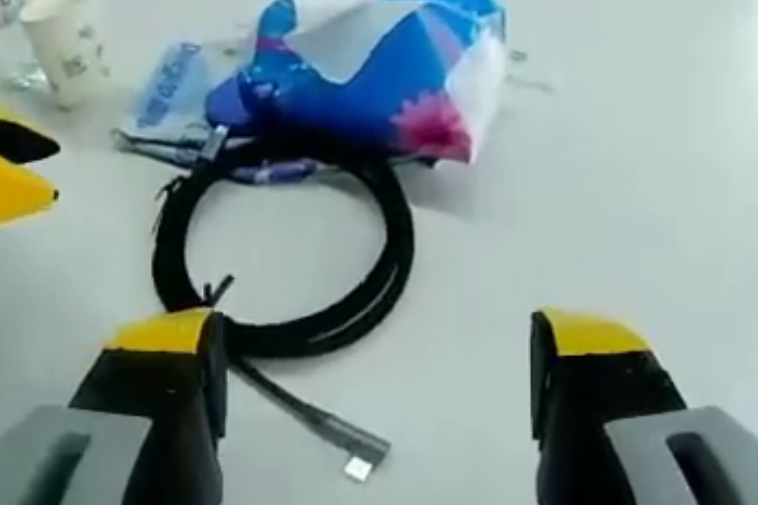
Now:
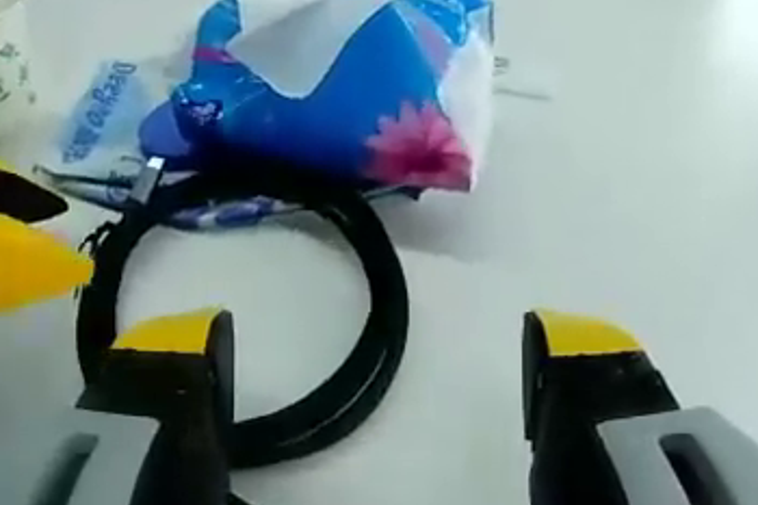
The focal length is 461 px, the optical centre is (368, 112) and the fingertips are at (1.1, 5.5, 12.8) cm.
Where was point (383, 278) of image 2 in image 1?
[397, 224]
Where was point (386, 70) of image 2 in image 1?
[410, 64]
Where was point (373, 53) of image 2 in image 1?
[400, 50]
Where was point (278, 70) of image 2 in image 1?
[324, 60]
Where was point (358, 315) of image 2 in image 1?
[374, 250]
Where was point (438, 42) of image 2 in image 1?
[451, 44]
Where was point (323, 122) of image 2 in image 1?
[359, 103]
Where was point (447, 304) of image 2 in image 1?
[451, 253]
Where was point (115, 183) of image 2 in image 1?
[185, 145]
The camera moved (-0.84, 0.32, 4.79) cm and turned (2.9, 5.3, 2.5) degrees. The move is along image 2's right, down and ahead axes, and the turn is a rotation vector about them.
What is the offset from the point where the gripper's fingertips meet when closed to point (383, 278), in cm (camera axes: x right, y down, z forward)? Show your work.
In image 1: (397, 224)
Lens distortion: too large to triangulate
Depth ~ 15.1 cm
Right of the camera ~ 0.5 cm
Down from the camera ~ 5.7 cm
From the fingertips = (right, down, depth) - fingertips = (0.5, 5.7, 15.1) - (1.1, 5.5, 12.8) = (-0.6, 0.2, 2.3) cm
Between the fingers? no
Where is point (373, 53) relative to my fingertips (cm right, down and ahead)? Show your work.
In image 1: (400, 50)
Lens distortion: small
Corrected for the turn = (400, 50) rotated by (-2.9, -5.3, -2.5) degrees = (355, 73)
Parallax in y = 73 - 53 = 20 px
Pixels from centre = 73 - 112 = -39 px
Depth = (focal length * move down - pixels from centre * move ahead) / parallax = (461 * 0.32 - (-39) * 4.79) / 20 = (147.52 - (-186.81)) / 20 = 334.33 / 20 = 16.7 cm
Right of the camera = (x - centre x) * depth / focal length = (373 - 368) * 16.7 / 461 = 0.2 cm
Down from the camera = (y - centre y) * depth / focal length = (53 - 112) * 16.7 / 461 = -2.1 cm
From the fingertips = (right, down, depth) - fingertips = (0.2, -2.1, 16.7) - (1.1, 5.5, 12.8) = (-0.9, -7.6, 3.9) cm
Between the fingers? no
